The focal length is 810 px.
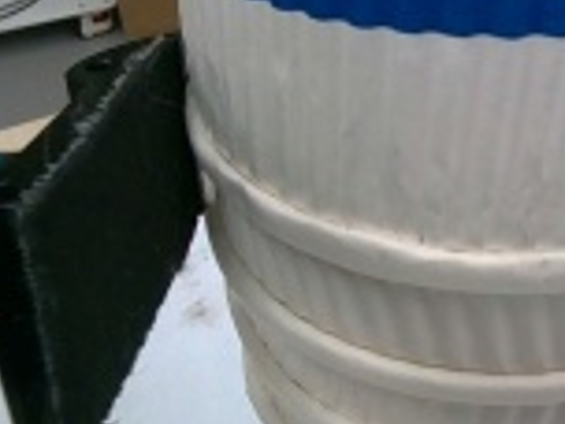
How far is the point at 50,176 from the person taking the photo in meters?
0.076

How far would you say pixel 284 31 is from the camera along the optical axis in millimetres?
69

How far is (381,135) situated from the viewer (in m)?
0.068

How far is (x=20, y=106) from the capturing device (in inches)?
73.00

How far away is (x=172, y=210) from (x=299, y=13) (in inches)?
1.64

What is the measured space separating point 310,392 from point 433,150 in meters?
0.038

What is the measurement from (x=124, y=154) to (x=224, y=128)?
1.1 centimetres

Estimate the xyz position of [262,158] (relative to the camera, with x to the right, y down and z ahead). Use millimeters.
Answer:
(-2, -5, 79)

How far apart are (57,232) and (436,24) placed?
38 millimetres

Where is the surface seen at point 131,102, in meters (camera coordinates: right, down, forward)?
(-0.015, -0.012, 0.089)

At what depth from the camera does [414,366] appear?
0.263 feet

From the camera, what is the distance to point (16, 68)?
77.87 inches

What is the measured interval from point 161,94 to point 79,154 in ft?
0.062

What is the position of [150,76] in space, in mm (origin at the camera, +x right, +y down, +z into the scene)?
(-14, -15, 94)

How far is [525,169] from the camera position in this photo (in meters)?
0.065

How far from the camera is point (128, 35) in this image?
204.9 cm

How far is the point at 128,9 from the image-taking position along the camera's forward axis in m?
2.006

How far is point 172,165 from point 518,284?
0.155 feet
